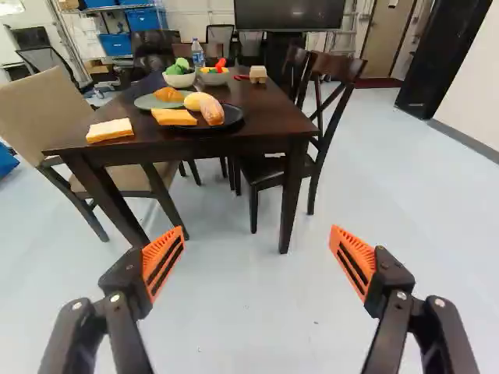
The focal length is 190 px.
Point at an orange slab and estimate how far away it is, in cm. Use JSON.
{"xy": [174, 117], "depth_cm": 56.2}
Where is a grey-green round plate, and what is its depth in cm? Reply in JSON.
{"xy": [149, 102], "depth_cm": 74.7}
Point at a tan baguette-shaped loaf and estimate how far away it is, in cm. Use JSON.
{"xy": [210, 110], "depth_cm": 55.7}
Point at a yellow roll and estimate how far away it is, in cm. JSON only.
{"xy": [195, 100], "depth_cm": 64.2}
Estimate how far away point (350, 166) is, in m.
1.677
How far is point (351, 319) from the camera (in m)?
0.816
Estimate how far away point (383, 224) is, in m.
1.196
